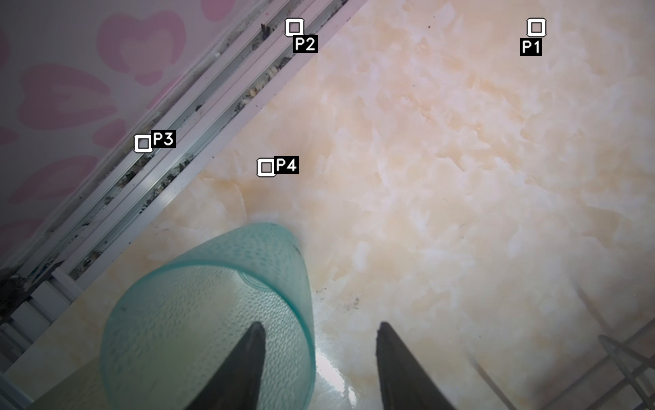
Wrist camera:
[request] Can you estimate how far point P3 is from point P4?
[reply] around 14.5 cm
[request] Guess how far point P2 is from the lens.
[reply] around 19.5 cm
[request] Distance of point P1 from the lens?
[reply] around 17.8 cm
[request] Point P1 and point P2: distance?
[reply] around 19.2 cm
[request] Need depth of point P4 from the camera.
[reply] around 18.8 cm
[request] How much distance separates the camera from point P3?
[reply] around 23.2 cm
